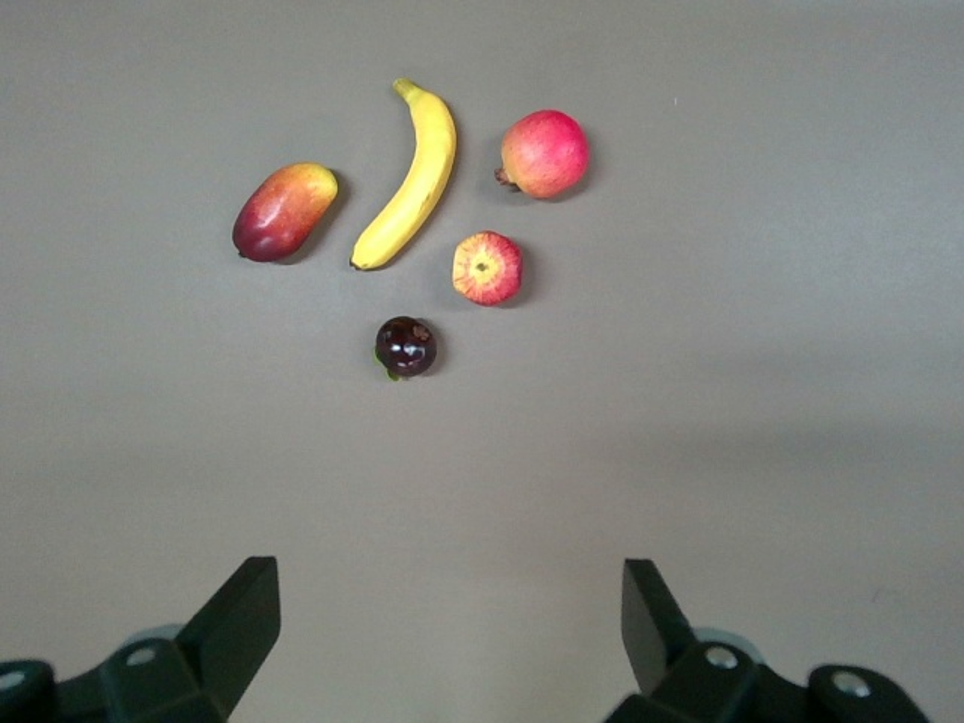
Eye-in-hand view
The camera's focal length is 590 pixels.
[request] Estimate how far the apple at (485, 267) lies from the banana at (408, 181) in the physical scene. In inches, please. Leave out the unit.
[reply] 4.6
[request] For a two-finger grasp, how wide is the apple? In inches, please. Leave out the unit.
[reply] 2.5
